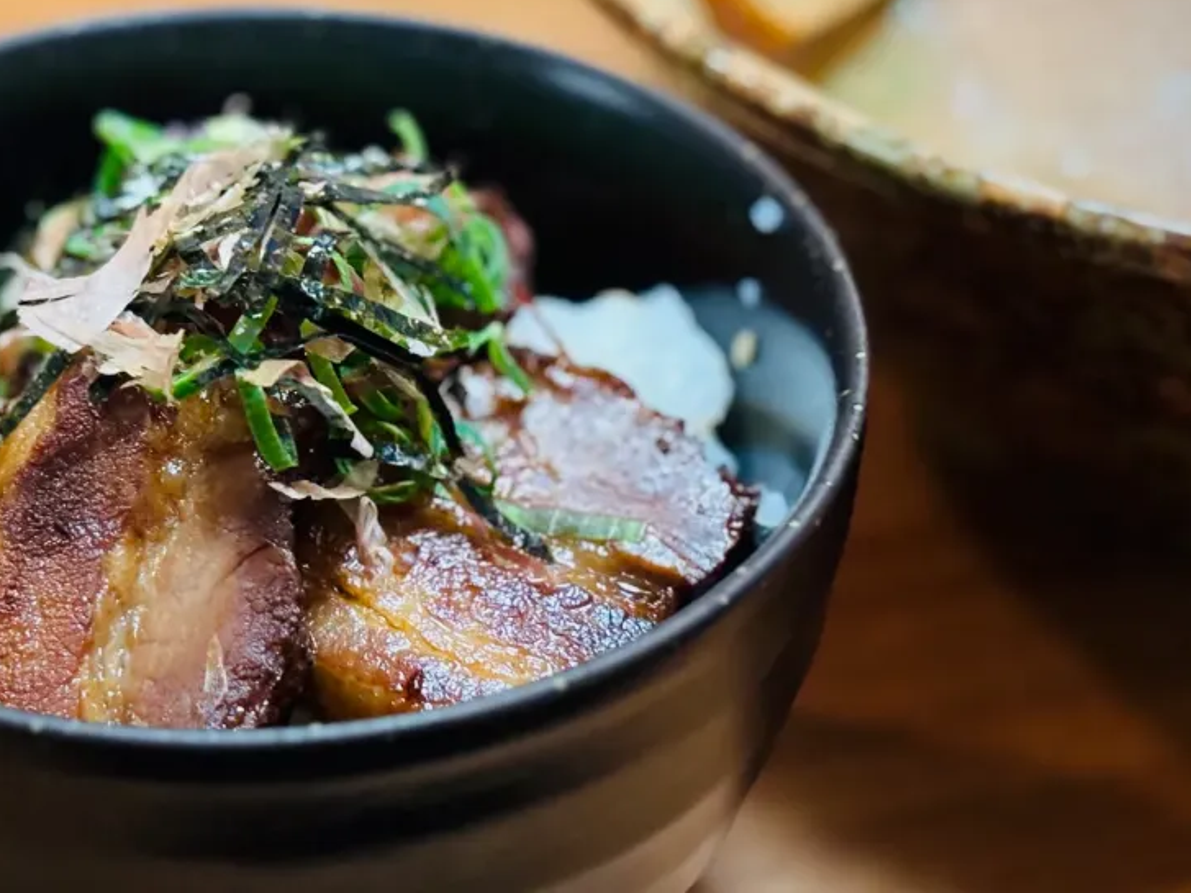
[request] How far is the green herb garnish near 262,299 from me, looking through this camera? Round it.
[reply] 19 cm.
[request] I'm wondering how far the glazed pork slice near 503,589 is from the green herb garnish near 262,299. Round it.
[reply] 3 cm.
